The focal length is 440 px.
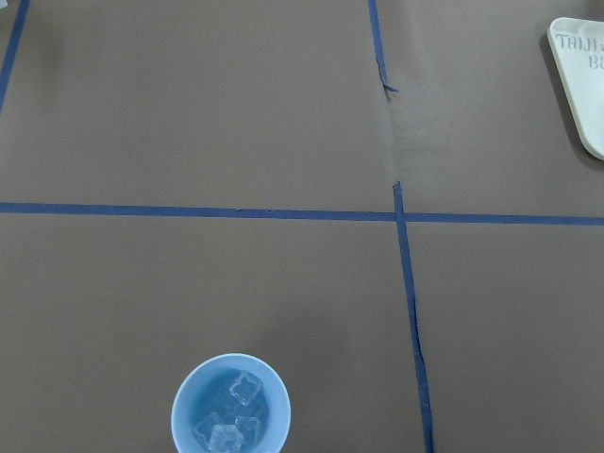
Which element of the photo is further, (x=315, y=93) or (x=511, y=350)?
(x=315, y=93)

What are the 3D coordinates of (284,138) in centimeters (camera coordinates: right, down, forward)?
(-1.9, -9.6, 46.5)

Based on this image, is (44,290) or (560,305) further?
(560,305)

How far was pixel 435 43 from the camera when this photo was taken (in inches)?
21.66

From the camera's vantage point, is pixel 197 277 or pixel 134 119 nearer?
pixel 197 277

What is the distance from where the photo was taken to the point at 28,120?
426mm

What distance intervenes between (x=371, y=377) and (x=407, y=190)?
19.5cm

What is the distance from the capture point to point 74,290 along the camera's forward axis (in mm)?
377

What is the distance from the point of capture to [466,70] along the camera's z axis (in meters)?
0.542

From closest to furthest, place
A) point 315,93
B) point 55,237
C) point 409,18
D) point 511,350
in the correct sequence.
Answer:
point 55,237
point 511,350
point 315,93
point 409,18

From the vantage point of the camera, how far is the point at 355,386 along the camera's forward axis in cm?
38.5

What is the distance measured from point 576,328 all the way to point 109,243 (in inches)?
18.08

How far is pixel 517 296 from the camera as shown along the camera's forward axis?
0.442 metres

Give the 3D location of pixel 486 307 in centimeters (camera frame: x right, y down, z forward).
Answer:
(18.1, 7.7, 43.2)

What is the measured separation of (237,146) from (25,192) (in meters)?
0.200

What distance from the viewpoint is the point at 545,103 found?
544 millimetres

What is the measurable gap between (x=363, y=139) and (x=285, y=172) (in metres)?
0.098

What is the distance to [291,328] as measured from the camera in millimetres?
395

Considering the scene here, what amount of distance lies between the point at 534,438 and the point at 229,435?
0.907ft

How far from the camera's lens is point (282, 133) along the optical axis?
467mm

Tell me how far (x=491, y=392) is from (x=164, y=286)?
31.2 centimetres

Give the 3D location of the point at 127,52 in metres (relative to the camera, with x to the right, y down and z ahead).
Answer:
(-0.188, -0.191, 0.473)

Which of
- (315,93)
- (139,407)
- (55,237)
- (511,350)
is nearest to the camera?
(139,407)
